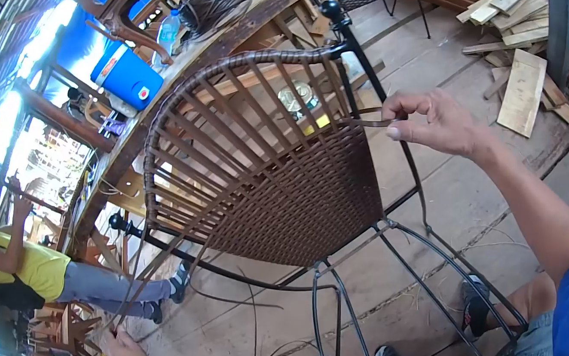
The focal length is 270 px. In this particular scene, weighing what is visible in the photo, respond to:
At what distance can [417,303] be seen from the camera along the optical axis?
760 millimetres

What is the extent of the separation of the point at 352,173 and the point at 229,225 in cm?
21.0

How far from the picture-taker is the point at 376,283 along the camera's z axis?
2.875 ft

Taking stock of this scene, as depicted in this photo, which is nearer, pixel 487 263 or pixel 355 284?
pixel 487 263

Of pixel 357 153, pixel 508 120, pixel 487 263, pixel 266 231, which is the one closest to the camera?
pixel 357 153

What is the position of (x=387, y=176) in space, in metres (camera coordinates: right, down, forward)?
(0.417, -0.011, 1.017)

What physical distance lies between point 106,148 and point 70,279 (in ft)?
2.266

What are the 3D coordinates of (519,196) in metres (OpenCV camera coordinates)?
(0.258, 0.013, 0.204)

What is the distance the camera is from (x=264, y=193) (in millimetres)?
392

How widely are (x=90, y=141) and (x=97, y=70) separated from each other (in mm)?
361

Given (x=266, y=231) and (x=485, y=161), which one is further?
(x=266, y=231)

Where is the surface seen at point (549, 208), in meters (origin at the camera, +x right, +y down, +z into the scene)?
(0.290, 0.024, 0.177)

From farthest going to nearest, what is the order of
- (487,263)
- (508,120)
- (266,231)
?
(508,120)
(487,263)
(266,231)

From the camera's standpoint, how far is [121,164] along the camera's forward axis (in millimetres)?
923

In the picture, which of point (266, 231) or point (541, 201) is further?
point (266, 231)

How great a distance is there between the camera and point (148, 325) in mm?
1487

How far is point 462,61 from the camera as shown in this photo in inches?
41.01

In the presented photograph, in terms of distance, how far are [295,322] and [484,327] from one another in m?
0.724

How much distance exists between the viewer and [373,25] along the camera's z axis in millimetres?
1507

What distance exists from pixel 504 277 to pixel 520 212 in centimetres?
68.2

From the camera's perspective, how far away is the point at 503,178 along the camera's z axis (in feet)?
0.693

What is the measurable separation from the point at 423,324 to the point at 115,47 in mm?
1426

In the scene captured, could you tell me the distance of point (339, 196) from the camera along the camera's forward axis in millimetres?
436
